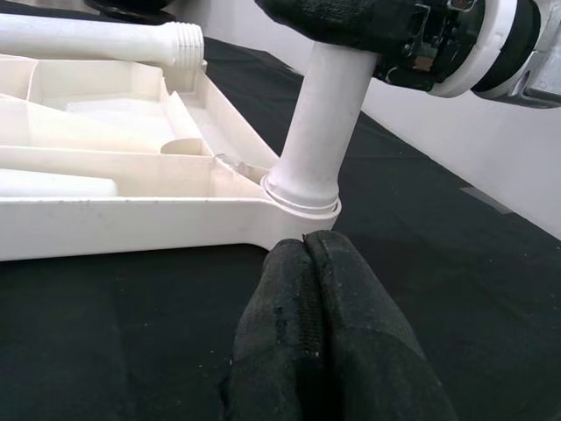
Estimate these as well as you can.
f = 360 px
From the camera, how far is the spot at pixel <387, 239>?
Depth: 12.0 inches.
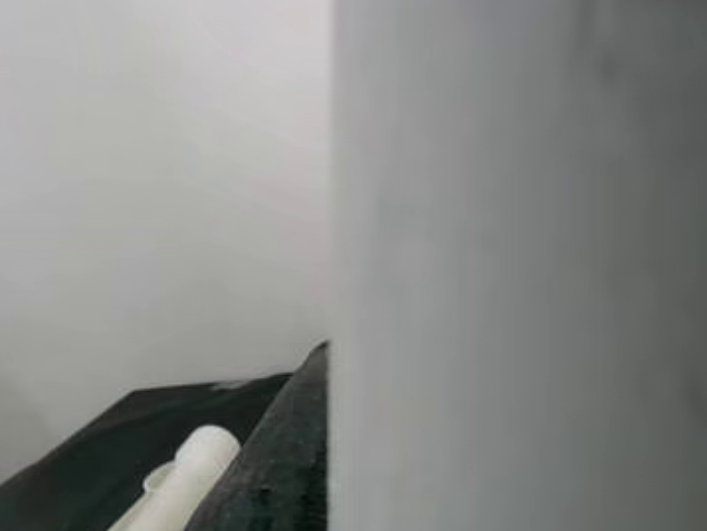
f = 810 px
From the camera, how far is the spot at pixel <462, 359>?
Depth: 2.8 inches.
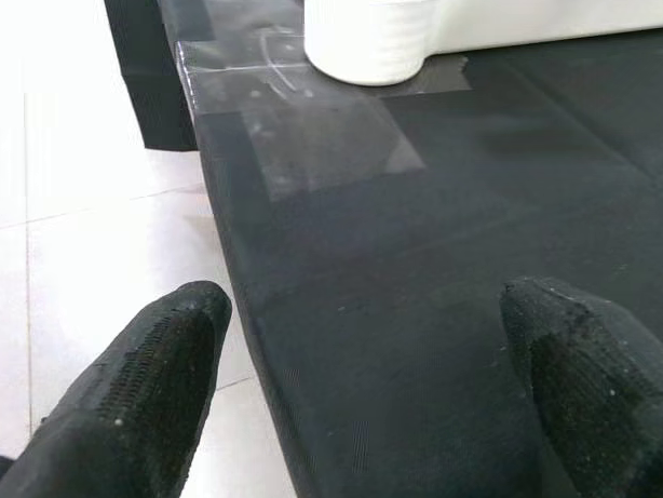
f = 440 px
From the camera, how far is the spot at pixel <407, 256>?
Depth: 6.0 inches.
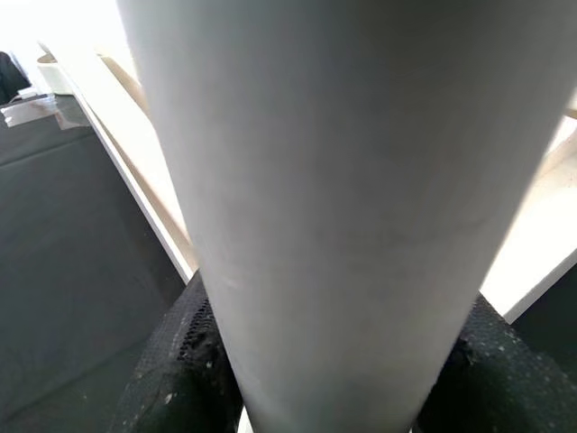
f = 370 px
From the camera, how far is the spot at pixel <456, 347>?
Depth: 2.5 inches.
